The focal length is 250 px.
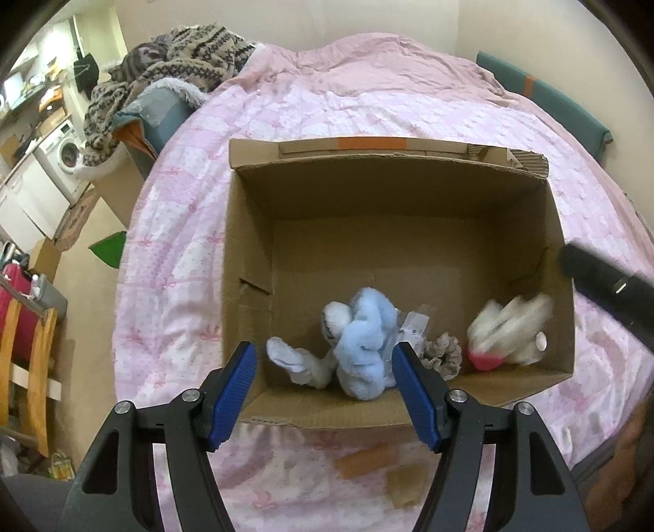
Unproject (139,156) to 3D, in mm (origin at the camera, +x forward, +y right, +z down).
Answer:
(350, -359, -236)

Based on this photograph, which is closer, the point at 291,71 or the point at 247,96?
the point at 247,96

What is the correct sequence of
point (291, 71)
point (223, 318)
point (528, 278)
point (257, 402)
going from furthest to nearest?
point (291, 71) > point (528, 278) > point (257, 402) > point (223, 318)

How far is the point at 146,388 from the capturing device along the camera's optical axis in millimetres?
221

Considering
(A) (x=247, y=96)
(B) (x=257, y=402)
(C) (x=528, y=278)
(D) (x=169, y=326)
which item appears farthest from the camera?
(A) (x=247, y=96)

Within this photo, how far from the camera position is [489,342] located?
0.636 feet

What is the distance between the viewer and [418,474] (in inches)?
6.62

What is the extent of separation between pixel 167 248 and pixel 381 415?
32.4cm

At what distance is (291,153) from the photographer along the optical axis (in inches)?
12.73

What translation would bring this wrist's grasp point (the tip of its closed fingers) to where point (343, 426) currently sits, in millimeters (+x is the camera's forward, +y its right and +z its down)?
(5, 12, 56)

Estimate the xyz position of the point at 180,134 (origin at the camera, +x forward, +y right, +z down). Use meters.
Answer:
(0.373, -0.281, -0.281)

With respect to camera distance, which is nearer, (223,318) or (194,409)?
(194,409)

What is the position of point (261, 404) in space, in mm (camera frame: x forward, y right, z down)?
(170, -48, 96)

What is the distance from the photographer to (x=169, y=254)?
0.298m

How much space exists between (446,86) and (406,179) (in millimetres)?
1032

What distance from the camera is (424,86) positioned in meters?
0.737

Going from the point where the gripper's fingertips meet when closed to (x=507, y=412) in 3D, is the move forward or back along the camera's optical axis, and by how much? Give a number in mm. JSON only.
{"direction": "back", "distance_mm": 67}

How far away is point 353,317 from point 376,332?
0.021 meters

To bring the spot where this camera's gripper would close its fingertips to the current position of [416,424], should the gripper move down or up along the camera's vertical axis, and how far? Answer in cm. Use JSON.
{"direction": "down", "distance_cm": 1.8}

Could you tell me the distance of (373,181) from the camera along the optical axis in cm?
19.5

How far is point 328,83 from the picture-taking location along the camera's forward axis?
29.12 inches

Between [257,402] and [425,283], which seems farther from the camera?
[425,283]

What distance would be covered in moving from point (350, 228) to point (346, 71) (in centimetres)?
104.6

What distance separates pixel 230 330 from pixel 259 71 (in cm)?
91.6

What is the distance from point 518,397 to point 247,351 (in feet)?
0.609

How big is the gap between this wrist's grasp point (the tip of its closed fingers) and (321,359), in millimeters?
105

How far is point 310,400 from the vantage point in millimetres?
185
